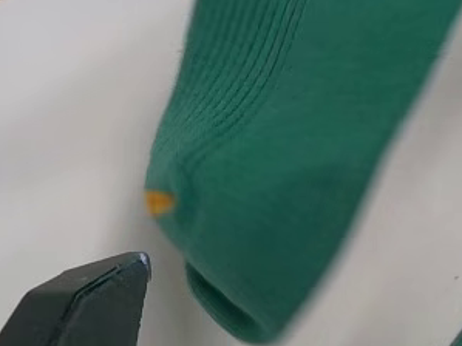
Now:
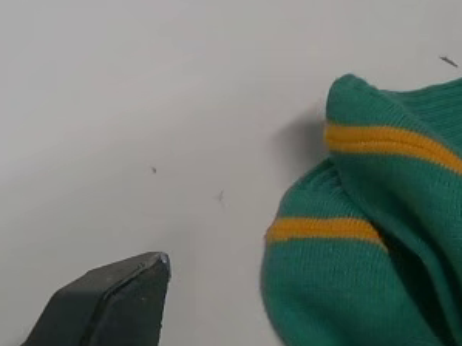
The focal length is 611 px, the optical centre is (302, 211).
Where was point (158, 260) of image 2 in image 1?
on the gripper
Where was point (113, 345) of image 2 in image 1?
on the gripper
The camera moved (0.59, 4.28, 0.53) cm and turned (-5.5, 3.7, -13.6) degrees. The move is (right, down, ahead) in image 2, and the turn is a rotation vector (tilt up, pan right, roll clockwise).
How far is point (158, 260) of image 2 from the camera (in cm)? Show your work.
In image 1: it moves with the camera, so can't triangulate
Estimated depth ~ 10.0 cm
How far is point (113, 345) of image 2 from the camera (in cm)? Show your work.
In image 1: it moves with the camera, so can't triangulate
Estimated depth ~ 7.4 cm
